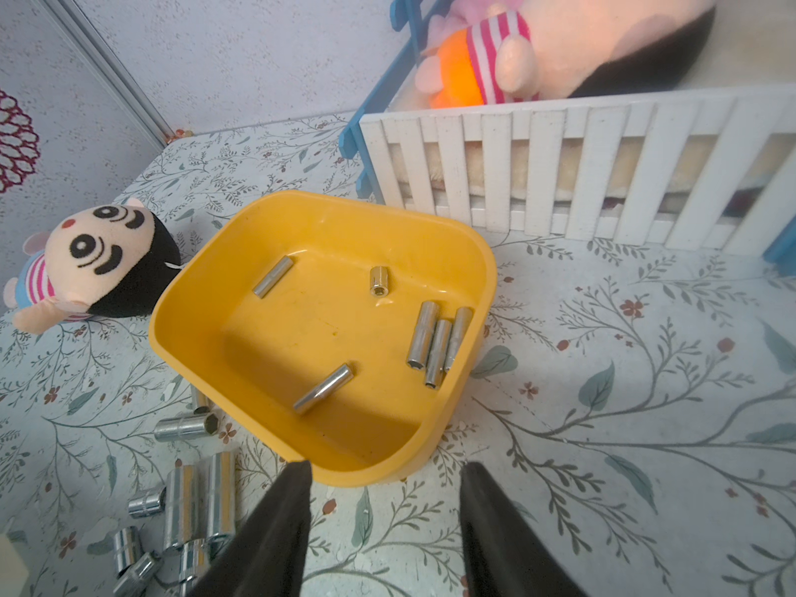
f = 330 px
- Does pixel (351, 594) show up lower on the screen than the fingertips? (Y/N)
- Y
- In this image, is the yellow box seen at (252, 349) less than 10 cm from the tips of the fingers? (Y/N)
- N
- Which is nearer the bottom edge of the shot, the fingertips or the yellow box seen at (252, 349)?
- the fingertips
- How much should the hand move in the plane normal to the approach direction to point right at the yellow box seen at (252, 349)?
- 11.7 cm to the left, 8.7 cm down
